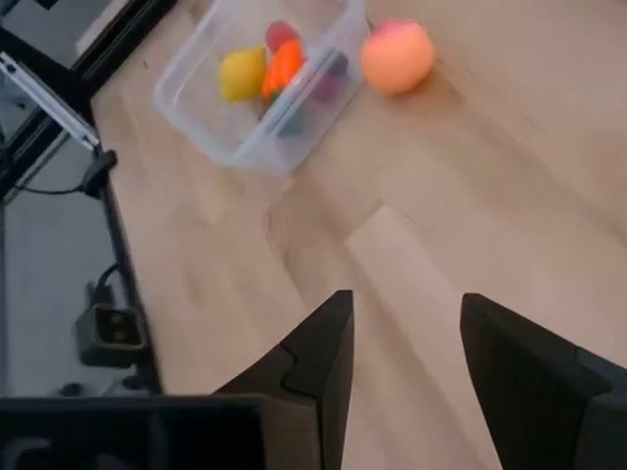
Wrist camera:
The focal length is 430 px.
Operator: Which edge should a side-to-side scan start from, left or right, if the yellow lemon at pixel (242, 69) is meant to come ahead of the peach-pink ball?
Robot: Left.
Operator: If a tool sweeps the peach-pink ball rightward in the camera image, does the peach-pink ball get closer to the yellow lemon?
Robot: No.
